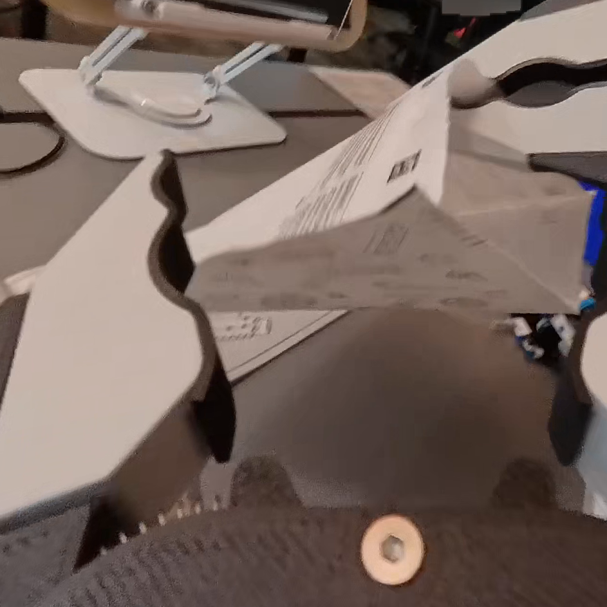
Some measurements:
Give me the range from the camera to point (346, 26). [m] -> Roughly 0.51 metres
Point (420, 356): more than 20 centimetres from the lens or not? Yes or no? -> Yes
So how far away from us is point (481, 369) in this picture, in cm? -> Roughly 40 centimetres
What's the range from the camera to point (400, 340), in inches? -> Roughly 16 inches
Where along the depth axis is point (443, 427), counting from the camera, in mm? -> Roughly 355 millimetres
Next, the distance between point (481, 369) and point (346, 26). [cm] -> Roughly 37 centimetres
